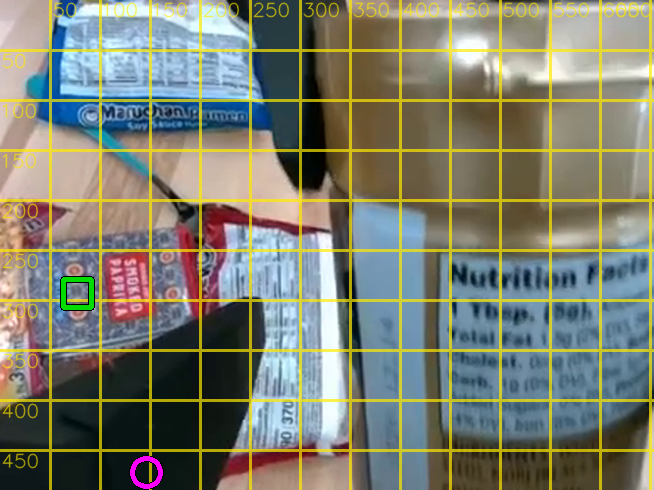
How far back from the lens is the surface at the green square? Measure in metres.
0.295 m
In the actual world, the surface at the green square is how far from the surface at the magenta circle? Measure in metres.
0.244 m
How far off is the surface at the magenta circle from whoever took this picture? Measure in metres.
0.073 m
